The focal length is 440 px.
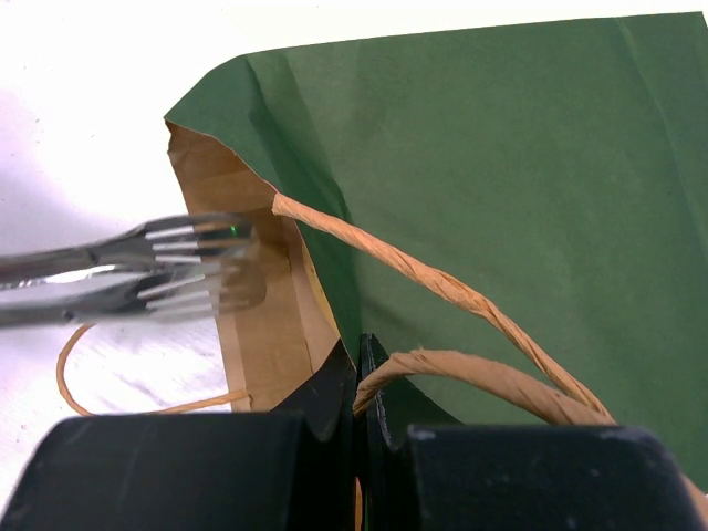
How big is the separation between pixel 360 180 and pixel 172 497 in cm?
24.6

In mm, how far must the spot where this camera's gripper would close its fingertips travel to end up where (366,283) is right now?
115

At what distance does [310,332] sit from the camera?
284mm

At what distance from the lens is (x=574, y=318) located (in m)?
0.28

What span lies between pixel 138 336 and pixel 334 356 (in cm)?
24.0

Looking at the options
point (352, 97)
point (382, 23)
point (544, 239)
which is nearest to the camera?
point (352, 97)

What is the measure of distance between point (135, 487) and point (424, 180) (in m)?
0.26

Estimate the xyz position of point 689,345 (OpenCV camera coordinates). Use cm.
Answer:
(21.5, 4.8, 28.3)

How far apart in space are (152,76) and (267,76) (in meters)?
0.16

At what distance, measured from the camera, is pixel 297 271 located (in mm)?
289

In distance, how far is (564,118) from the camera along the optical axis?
0.29 meters

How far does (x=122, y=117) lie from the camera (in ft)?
1.04

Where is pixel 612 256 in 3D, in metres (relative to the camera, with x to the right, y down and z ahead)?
(0.167, -0.011, 0.289)

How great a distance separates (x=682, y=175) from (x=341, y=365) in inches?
12.62

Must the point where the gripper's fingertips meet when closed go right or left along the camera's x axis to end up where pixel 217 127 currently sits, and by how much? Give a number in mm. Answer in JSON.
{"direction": "left", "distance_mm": 63}

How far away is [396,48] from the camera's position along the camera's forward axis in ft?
0.84

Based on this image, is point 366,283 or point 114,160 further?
point 114,160

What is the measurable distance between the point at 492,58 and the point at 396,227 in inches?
4.89

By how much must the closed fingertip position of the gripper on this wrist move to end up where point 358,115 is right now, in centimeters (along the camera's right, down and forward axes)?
(-0.1, -10.8, 10.1)

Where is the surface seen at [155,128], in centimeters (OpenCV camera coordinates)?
(-15.3, -10.6, 31.7)

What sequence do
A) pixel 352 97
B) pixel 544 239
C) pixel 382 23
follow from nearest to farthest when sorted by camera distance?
1. pixel 352 97
2. pixel 544 239
3. pixel 382 23

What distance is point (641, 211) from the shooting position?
0.972 ft

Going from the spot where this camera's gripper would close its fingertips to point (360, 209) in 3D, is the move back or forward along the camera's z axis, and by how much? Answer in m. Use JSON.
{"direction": "forward", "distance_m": 0.120}

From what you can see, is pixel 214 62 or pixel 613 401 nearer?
pixel 613 401

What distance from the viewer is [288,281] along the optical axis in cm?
28.9

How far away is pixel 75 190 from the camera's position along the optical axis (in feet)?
1.03

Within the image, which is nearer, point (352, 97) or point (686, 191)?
point (352, 97)
